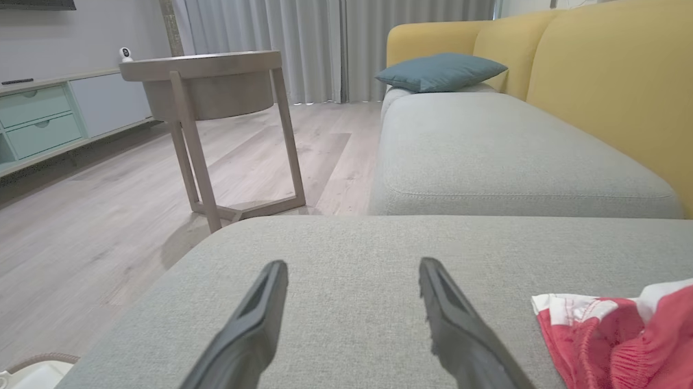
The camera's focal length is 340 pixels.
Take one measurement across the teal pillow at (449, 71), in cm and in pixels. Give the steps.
Actual size ≈ 65.6 cm
Edge pixels: (375, 76), (506, 68)
Size in the image = √((506 − 375)² + (76 − 68)²) = 131 px
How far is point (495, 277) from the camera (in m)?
0.314
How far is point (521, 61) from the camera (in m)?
1.479
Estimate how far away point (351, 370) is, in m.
0.241
